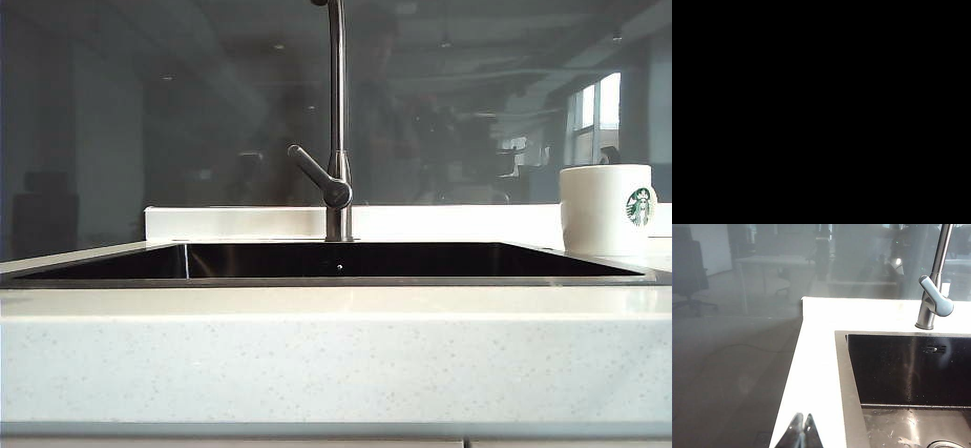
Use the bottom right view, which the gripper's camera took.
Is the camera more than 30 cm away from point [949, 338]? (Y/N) Y
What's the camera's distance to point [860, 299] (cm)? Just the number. 60.6
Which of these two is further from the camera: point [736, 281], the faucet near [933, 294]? point [736, 281]
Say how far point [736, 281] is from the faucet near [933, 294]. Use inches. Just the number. 19.3
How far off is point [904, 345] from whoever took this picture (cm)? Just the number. 49.7
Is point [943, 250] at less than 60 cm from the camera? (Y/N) Y
